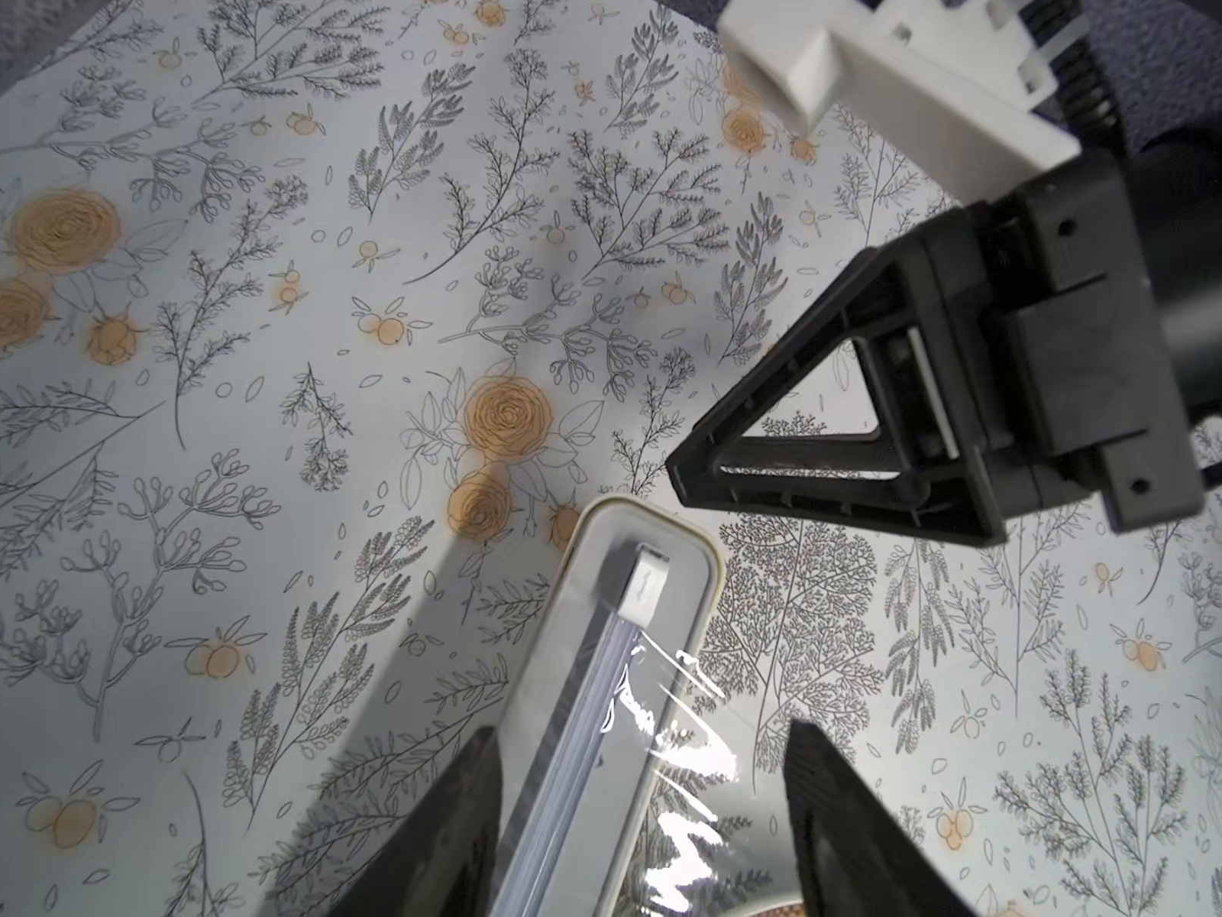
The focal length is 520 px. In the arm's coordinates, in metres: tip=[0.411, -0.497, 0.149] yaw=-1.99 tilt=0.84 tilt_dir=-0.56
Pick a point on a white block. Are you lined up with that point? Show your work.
White block: at (906, 80)
Going straight down, the gripper lands at: (591, 700)
Gap right in the image ≈ 0.055 m
Gap up in the image ≈ 0.127 m
Image right, in the arm's axes = (cos(yaw), sin(yaw)) = (cos(-1.99), sin(-1.99)) = (-0.407, -0.913)
Image up, in the arm's axes = (-sin(yaw), cos(yaw)) = (0.913, -0.407)
Move = gap right × image right + gap up × image up = 0.055 × (-0.407, -0.913) + 0.127 × (0.913, -0.407) = (0.094, -0.102) m
Goal = tip + move = (0.411, -0.497) + (0.094, -0.102) = (0.505, -0.599) m
Length of the move = √(0.094² + (-0.102)²) = 0.139 m
Lined up (within 0.02 m)? 0.139 ≥ 0.02, so no
